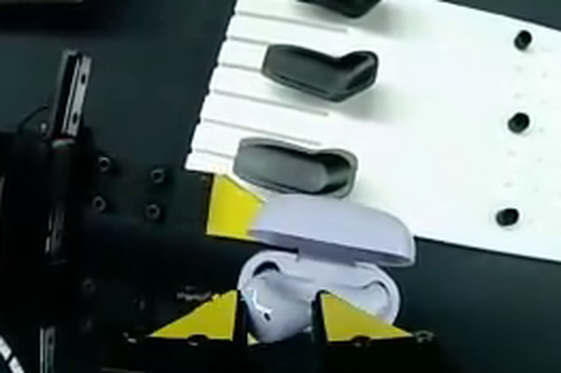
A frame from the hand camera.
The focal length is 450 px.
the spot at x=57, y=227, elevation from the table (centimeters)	13.6
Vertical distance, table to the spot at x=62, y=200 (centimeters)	13.8
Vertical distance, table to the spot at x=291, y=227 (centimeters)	15.0
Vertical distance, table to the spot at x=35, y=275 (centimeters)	13.6
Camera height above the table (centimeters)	27.5
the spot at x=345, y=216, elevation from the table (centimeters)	14.9
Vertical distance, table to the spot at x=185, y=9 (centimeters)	0.0
